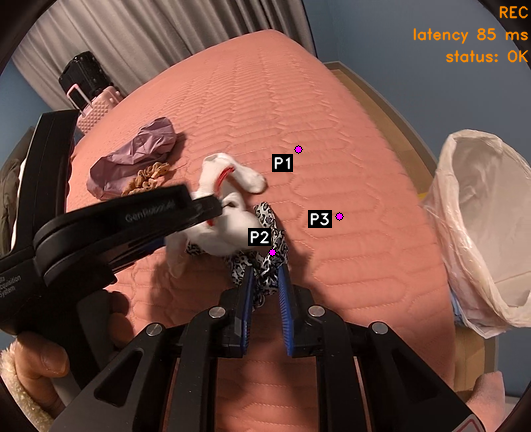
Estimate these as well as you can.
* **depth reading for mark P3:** 0.162 meters
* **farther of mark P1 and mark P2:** Mark P1
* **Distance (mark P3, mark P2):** 0.066 meters
